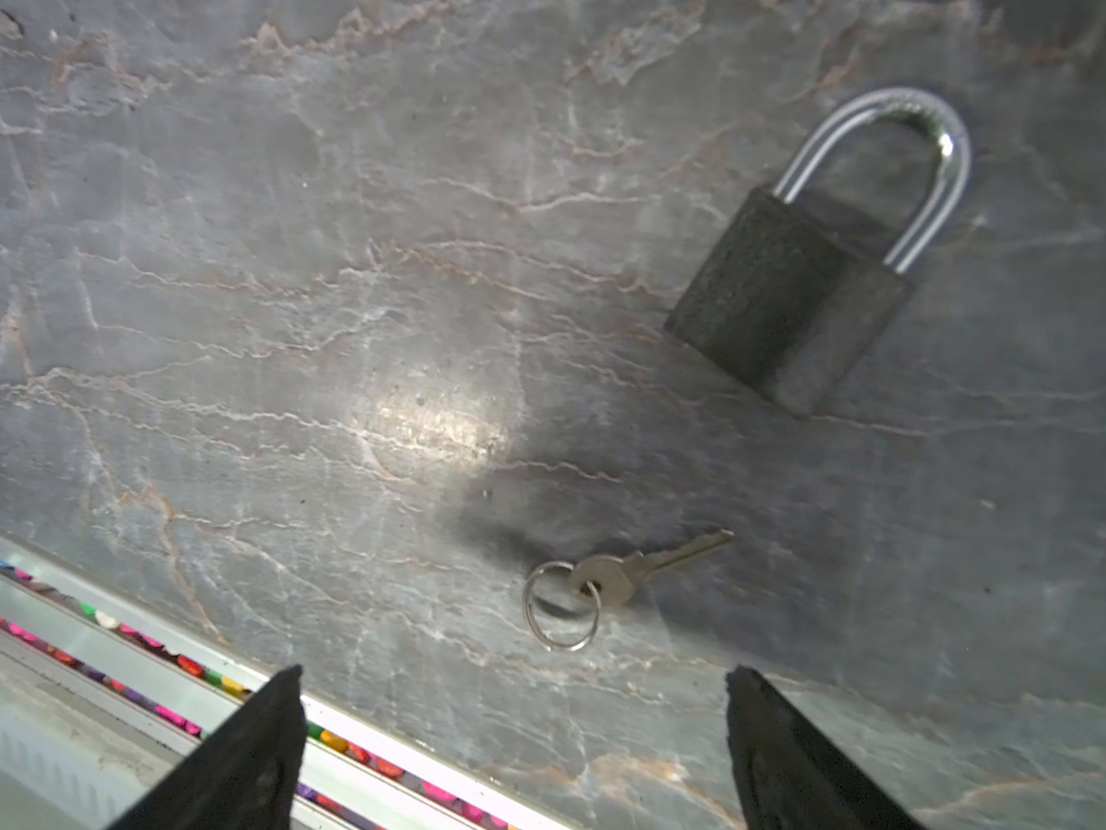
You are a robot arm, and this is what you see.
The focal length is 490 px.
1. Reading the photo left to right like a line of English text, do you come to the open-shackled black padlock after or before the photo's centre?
after
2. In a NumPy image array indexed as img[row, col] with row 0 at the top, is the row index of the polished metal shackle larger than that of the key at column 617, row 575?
no
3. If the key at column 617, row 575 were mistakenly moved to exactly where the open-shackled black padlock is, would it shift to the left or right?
right
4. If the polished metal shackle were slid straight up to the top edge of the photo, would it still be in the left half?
no
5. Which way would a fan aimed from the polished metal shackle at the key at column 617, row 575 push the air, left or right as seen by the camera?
left
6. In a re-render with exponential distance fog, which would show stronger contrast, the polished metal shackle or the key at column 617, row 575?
the polished metal shackle
